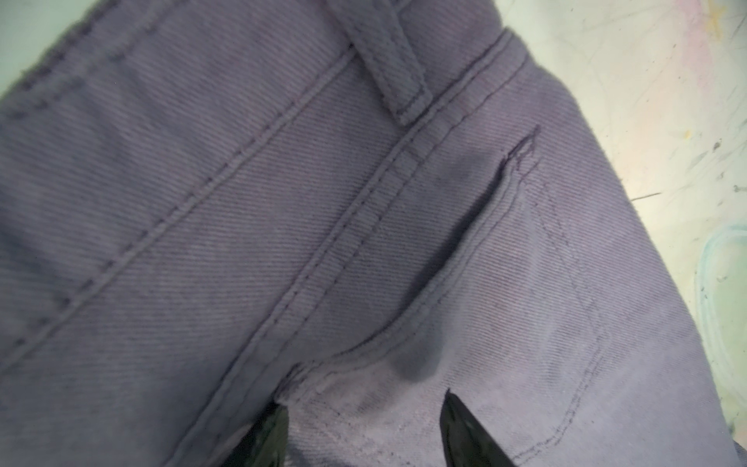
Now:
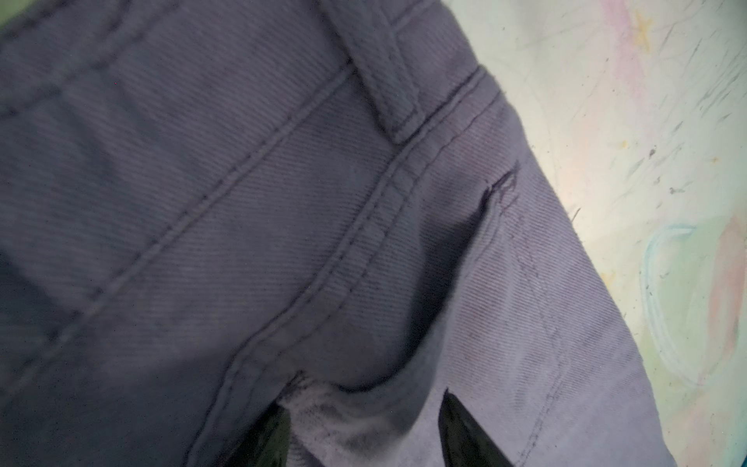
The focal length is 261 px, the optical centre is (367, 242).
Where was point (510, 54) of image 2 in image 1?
[576, 35]
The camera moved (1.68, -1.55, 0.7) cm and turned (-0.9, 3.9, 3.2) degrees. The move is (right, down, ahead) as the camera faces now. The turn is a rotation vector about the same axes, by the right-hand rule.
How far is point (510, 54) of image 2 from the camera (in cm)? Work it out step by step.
Match in image 1: (576, 35)
Lens distortion: small, but non-square pixels can throw off triangulation
Estimated depth ≈ 10.7 cm
